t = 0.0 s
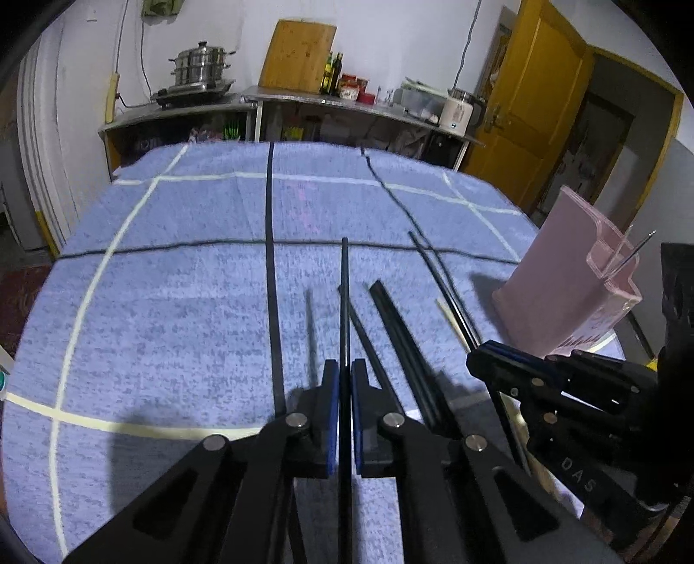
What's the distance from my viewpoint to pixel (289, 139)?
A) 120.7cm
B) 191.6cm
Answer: A)
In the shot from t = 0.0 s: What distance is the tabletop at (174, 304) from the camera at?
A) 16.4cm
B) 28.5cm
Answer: A)
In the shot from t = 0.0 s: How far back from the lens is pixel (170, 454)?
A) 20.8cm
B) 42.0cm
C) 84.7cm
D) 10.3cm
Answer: D)
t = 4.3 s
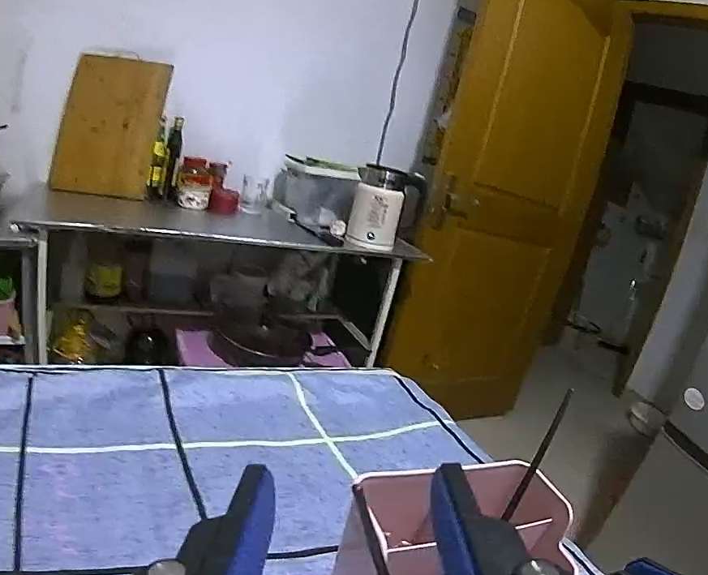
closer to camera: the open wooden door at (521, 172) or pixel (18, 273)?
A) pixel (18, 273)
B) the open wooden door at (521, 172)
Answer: A)
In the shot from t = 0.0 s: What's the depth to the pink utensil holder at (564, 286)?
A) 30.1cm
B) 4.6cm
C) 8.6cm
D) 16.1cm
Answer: D)
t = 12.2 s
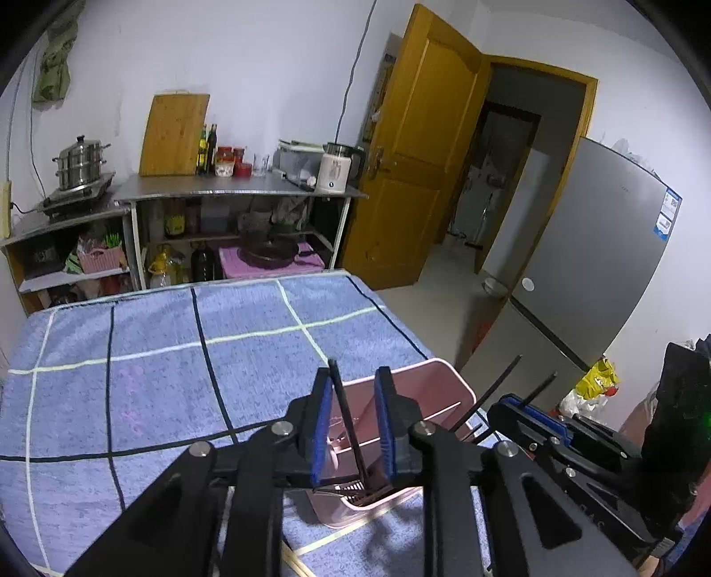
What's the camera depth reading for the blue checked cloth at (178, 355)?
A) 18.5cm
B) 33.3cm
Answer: B)
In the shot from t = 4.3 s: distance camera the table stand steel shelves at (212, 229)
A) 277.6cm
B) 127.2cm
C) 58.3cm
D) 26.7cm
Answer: B)
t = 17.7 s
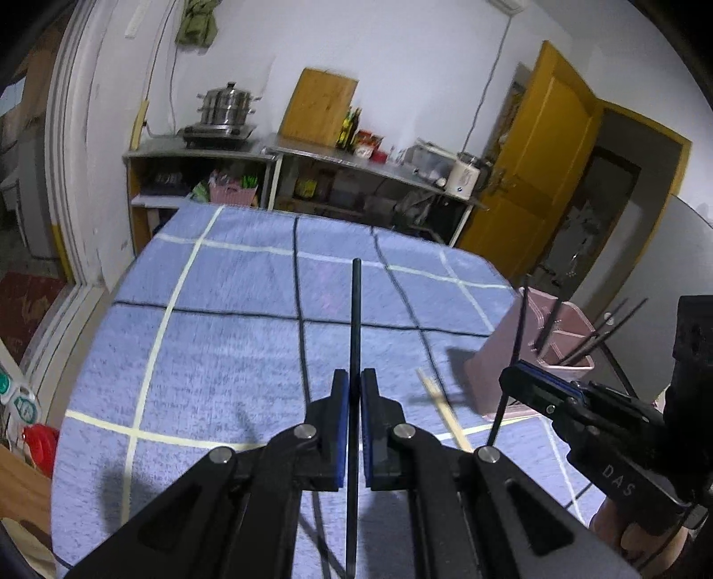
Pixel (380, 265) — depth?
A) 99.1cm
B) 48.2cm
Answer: B)
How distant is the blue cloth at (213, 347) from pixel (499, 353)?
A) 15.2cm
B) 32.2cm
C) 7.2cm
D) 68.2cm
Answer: B)
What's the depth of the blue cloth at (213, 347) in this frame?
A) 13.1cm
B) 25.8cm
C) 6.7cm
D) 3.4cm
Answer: B)
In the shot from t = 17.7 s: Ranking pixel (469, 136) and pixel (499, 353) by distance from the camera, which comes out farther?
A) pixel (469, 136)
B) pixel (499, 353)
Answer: A)
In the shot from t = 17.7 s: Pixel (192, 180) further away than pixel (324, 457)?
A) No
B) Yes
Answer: B)
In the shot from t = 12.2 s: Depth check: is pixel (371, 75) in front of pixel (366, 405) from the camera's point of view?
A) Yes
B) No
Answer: B)
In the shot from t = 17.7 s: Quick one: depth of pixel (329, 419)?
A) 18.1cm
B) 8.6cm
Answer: B)
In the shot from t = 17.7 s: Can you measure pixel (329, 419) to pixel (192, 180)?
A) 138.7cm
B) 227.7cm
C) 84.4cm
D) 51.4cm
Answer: A)
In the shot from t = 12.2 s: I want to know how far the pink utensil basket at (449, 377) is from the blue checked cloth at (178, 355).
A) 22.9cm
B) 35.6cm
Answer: B)
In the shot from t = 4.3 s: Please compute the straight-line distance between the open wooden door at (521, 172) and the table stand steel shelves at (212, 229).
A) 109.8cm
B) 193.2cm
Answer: A)
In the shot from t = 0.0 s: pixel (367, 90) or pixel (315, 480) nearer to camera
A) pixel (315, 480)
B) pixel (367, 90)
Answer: A)
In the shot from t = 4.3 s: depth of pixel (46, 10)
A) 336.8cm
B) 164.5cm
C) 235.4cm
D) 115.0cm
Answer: D)
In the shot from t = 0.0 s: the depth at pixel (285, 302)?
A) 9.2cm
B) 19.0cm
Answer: B)
